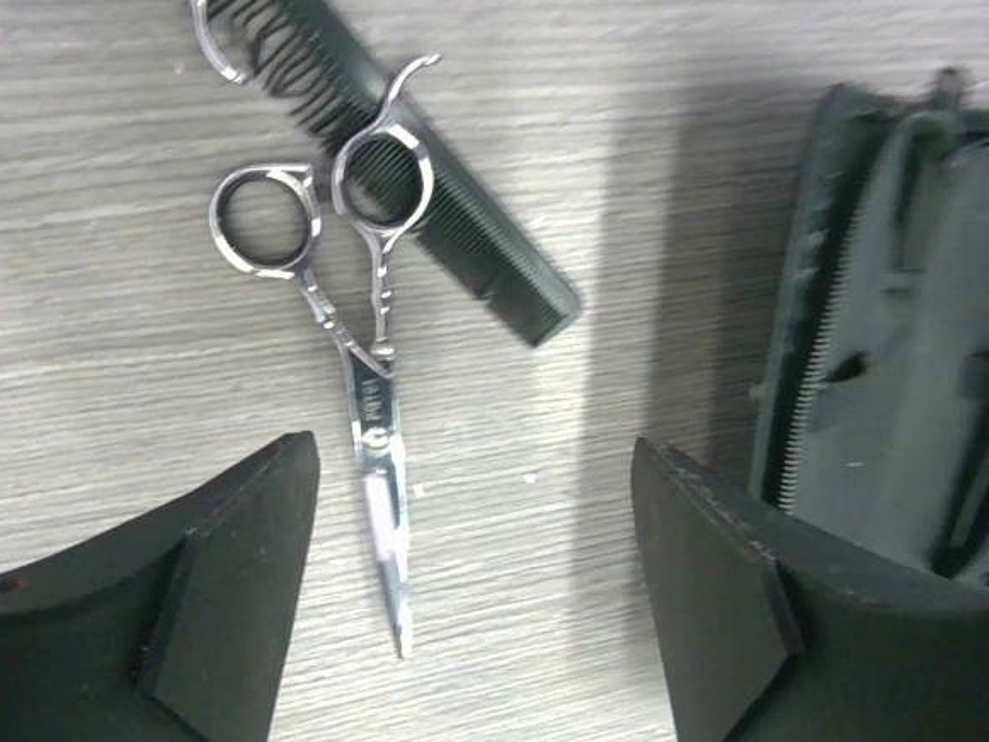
Tell the distance of the fingers tips to the black comb at pixel [312, 65]. Measure in mm. No need to be exact. Use a full sentence.
Measured at the fingertips, my distance to the black comb at pixel [312, 65] is 102 mm.

Is the black zip case at pixel [988, 230] still farther away than 80 mm along the line the tool tip is pointing? Answer yes or no.
yes

The black zip case at pixel [988, 230], left or right of the fingertips, and how much? Measure in mm. No need to be exact. Use a full sentence.
Compared with the fingertips, the black zip case at pixel [988, 230] sits off to the side by 166 mm right.

